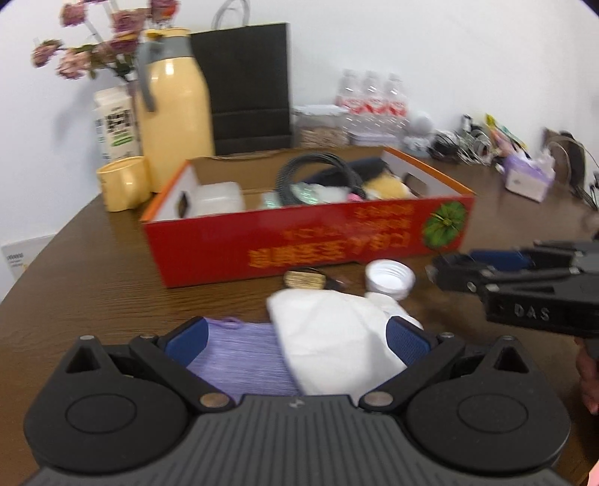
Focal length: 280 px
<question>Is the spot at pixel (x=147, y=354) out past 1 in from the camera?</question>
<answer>Yes</answer>
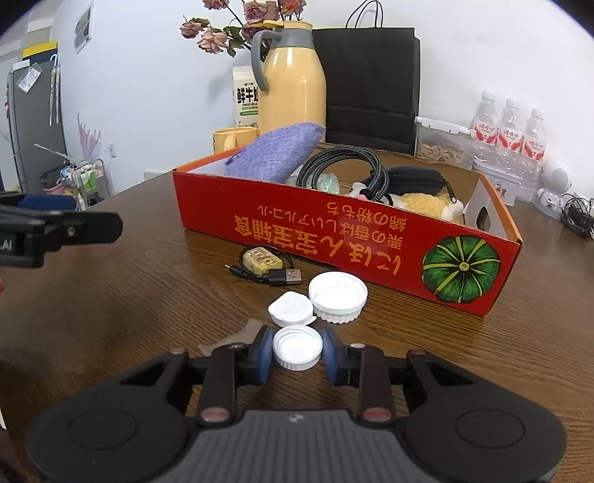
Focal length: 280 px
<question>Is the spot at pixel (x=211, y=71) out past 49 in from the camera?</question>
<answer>No</answer>
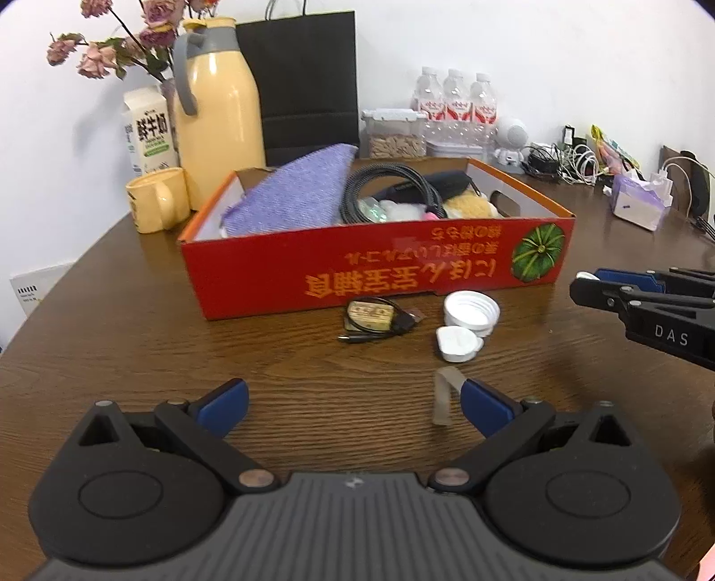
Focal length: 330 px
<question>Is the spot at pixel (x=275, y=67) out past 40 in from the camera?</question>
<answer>No</answer>
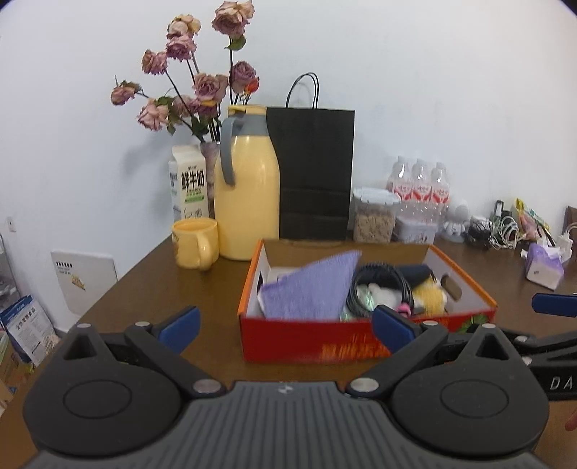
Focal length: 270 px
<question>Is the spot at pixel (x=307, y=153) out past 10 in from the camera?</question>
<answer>Yes</answer>
